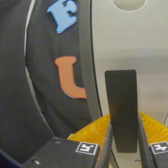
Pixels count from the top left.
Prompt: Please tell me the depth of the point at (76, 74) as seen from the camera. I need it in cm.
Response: 68.7 cm

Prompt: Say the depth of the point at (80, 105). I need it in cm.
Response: 71.7 cm

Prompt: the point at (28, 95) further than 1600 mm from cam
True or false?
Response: False

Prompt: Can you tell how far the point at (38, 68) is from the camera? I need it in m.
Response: 0.777 m

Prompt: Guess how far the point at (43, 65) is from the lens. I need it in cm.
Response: 76.4 cm

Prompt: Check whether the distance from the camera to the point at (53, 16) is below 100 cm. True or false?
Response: True

